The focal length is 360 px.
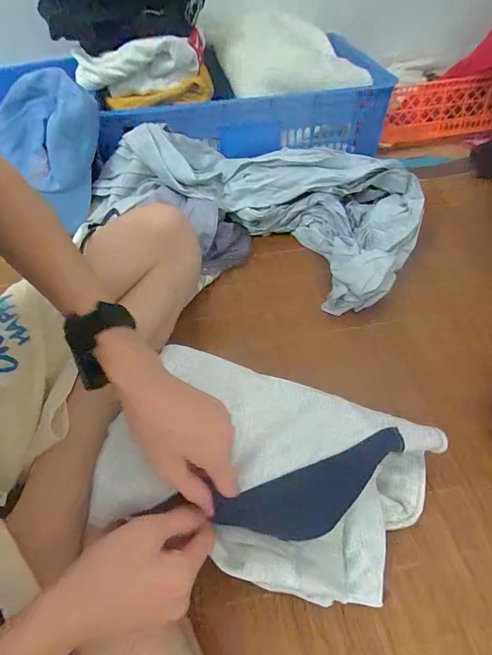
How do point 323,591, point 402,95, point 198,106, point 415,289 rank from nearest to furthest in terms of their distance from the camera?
point 323,591
point 415,289
point 198,106
point 402,95

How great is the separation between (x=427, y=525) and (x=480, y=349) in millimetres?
277

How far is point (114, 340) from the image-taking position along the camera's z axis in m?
0.297

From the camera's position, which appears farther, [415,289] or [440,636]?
[415,289]

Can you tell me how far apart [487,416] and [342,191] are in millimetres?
419

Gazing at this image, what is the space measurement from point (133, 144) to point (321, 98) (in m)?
0.374

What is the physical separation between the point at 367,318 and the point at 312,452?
0.940ft

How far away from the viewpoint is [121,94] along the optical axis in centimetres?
75.2

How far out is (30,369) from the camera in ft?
1.353

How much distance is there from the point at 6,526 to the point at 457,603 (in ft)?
1.519

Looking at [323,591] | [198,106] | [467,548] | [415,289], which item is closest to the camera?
[323,591]

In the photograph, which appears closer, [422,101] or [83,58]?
[83,58]

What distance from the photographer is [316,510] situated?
1.098 feet

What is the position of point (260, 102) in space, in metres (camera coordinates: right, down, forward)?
(0.029, -0.448, 0.711)

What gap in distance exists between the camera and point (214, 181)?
64.3cm

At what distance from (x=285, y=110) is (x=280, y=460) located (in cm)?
68.1

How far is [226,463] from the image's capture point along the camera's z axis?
30.7 centimetres

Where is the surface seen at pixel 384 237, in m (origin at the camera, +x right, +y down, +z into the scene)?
(0.233, -0.151, 0.599)

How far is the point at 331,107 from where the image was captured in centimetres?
72.1

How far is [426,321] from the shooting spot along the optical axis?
1.873 feet

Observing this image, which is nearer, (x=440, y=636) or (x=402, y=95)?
(x=440, y=636)

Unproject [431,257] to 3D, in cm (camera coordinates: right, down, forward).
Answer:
(34.5, -13.1, 66.4)

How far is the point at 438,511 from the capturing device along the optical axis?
0.406 meters
